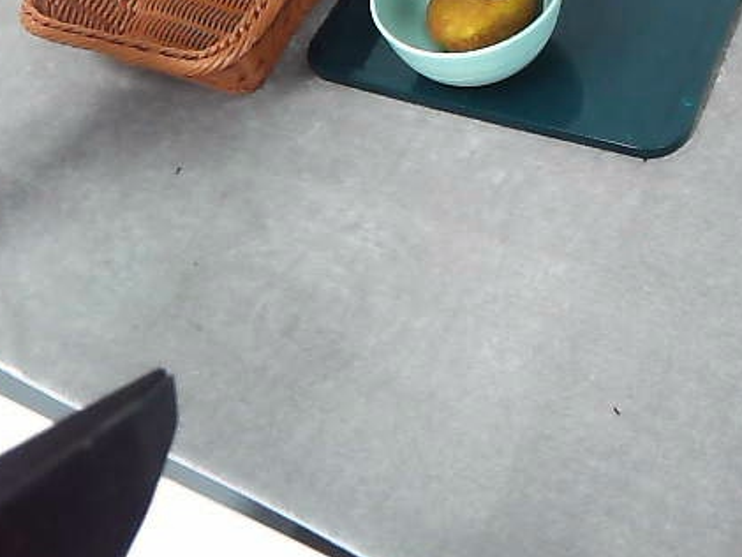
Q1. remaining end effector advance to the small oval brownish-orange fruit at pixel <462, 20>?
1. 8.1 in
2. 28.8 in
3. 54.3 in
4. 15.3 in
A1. 4

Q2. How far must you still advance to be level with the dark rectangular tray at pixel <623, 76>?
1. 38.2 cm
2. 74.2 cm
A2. 1

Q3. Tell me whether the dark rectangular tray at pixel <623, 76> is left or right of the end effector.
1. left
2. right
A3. 2

